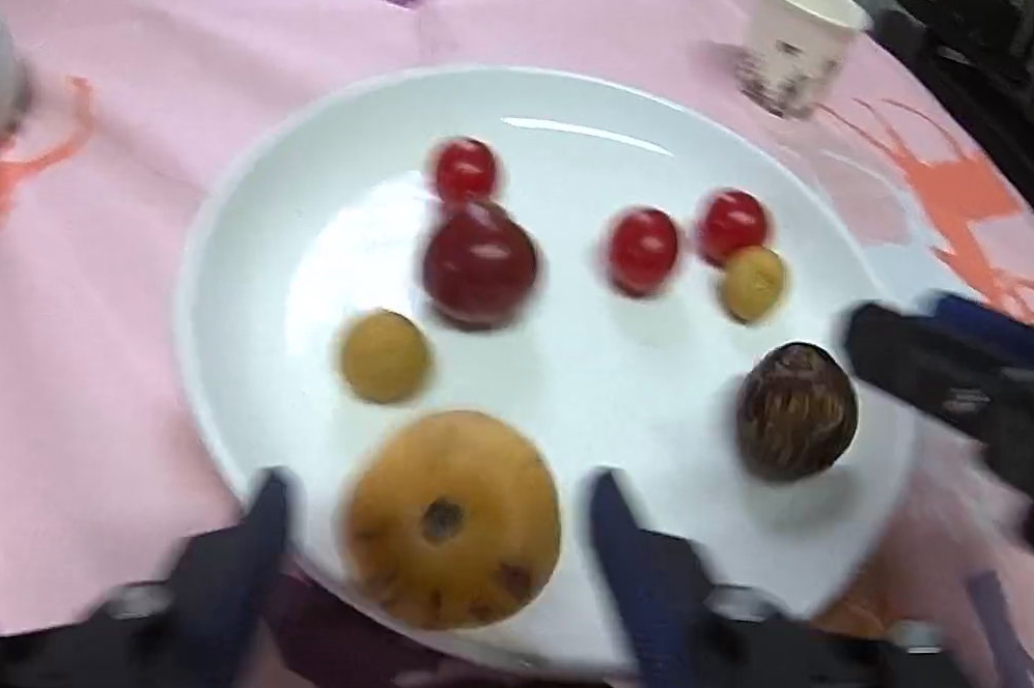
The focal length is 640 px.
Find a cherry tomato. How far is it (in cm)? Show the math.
Pixel: (646, 235)
Edge pixels: (643, 208), (643, 295)
Size in pixels = 295 - 208 = 87 px
Real size ≈ 3.2 cm
Distance = focal length × real size / size in pixels = 640 × 3.2 / 87 = 23.5 cm
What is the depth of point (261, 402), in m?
0.18
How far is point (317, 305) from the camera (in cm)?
21.7
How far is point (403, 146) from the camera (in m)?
0.26
